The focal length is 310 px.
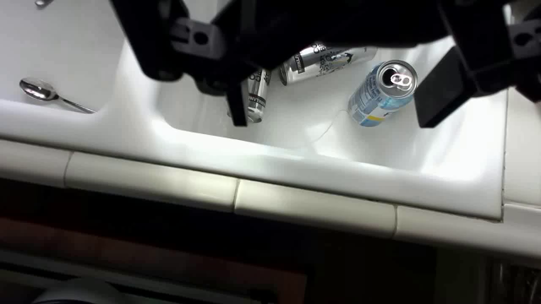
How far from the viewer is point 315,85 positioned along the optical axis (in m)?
0.380

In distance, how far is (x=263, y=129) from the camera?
378mm

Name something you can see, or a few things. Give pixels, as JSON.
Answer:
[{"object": "sink", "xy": [469, 165]}]

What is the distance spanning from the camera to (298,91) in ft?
1.245
